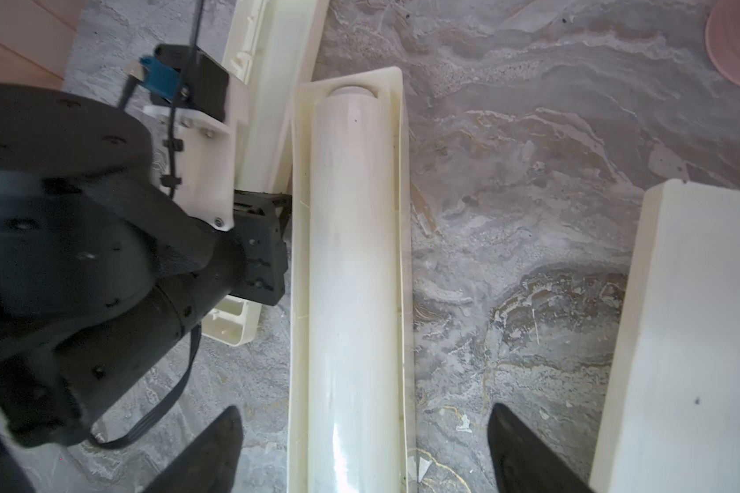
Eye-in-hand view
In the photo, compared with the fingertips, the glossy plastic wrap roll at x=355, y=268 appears higher.
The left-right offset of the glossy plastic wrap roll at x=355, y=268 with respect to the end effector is 10 millimetres left.
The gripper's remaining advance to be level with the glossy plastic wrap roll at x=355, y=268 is 109 millimetres.
